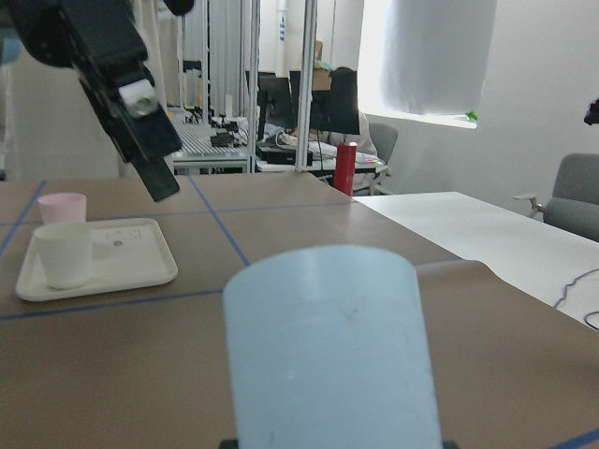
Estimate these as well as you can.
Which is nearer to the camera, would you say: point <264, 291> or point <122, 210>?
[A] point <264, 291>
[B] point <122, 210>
A
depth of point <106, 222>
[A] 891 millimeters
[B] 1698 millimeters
A
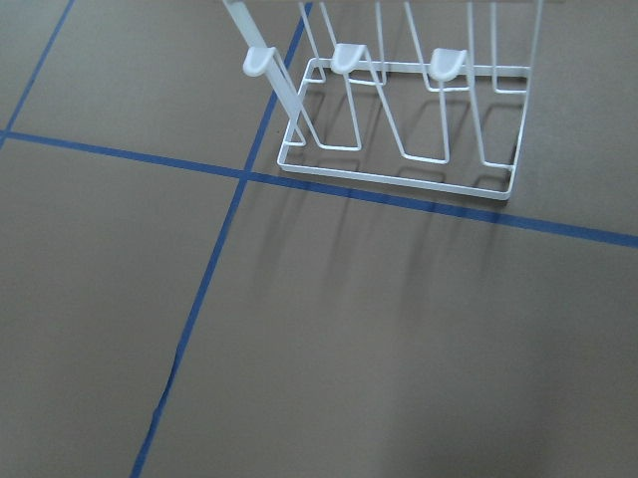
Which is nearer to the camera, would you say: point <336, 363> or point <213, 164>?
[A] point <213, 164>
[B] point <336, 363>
B
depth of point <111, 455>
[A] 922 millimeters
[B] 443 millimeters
B
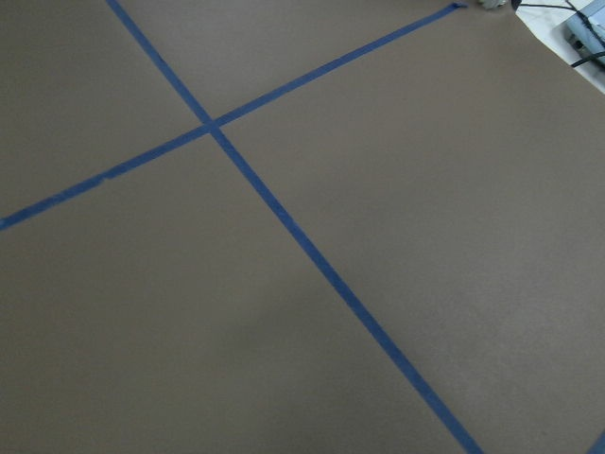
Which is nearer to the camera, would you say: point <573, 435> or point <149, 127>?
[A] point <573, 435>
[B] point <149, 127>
A
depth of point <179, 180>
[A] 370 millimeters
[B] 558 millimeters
A
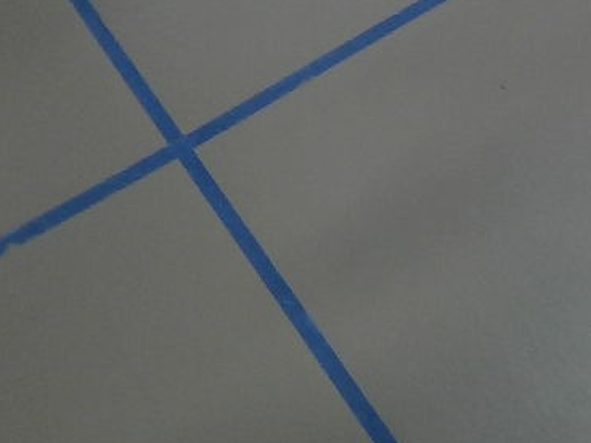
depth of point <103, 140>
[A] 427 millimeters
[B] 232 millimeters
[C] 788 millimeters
A
